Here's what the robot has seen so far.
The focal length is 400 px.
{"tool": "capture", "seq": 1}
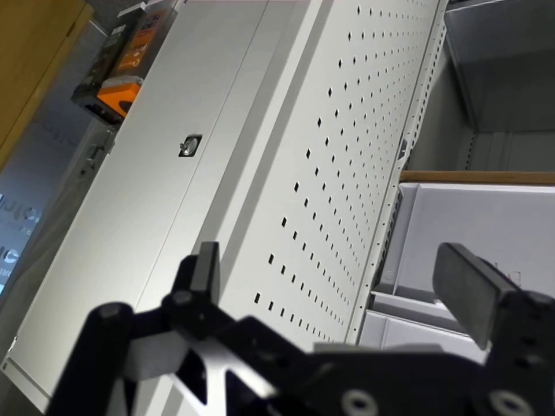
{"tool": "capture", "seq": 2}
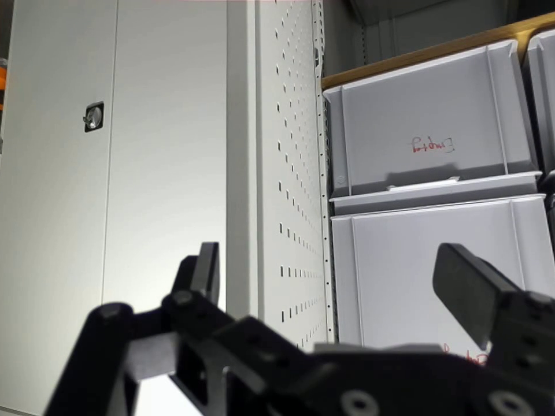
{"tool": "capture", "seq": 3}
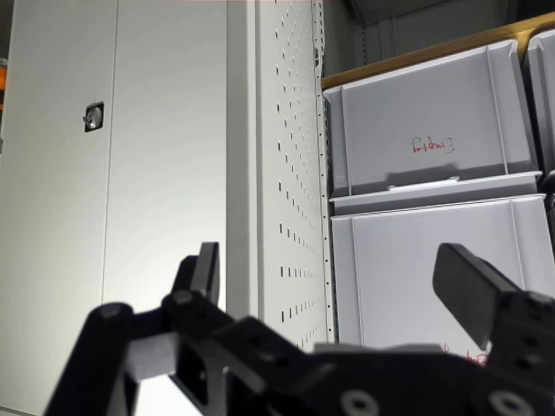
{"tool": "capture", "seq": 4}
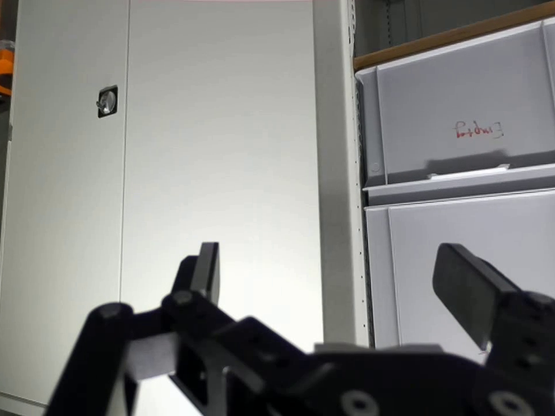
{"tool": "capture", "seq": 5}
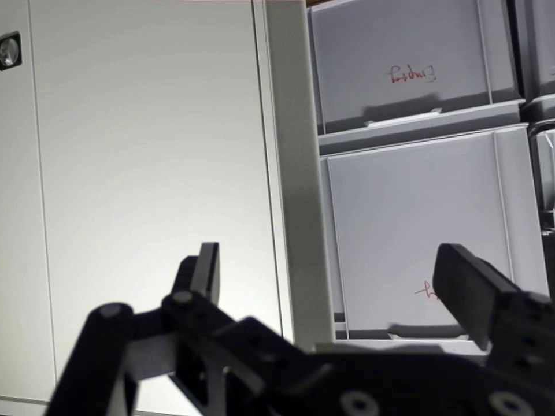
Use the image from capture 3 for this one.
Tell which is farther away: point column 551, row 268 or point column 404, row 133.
point column 404, row 133
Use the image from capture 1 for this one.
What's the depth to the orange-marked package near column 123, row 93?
Depth: 1.93 meters.
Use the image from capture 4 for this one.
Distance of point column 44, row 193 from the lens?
It's roughly 1.32 meters from the lens.
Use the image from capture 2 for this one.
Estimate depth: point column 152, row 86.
Estimated at 1.17 meters.
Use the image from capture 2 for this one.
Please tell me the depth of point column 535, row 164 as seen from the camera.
0.77 meters or so.
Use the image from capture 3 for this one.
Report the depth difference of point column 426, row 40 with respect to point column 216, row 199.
Around 0.47 meters deeper.
